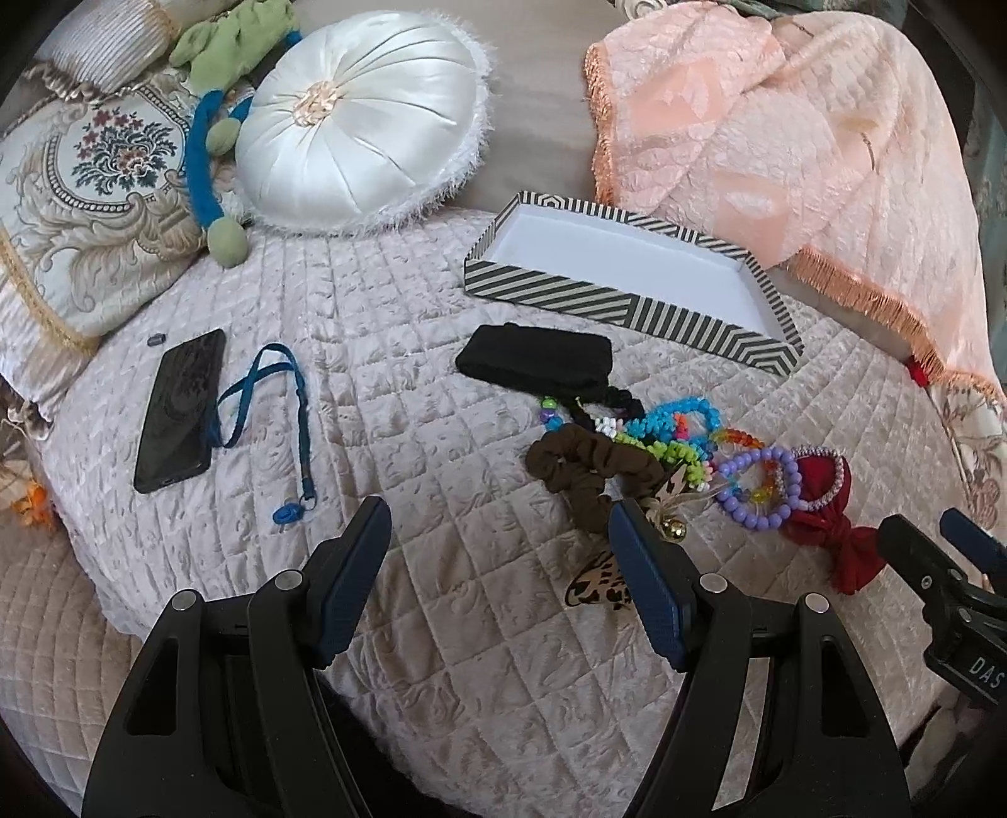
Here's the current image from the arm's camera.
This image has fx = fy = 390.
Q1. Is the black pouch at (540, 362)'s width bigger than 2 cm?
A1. yes

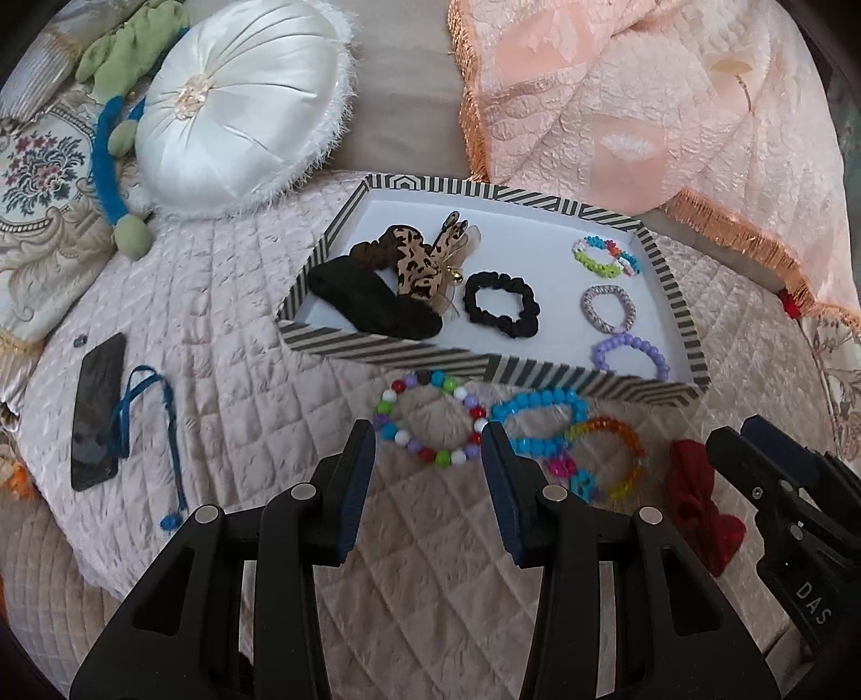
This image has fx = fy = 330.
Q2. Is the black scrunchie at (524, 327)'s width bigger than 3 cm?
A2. yes

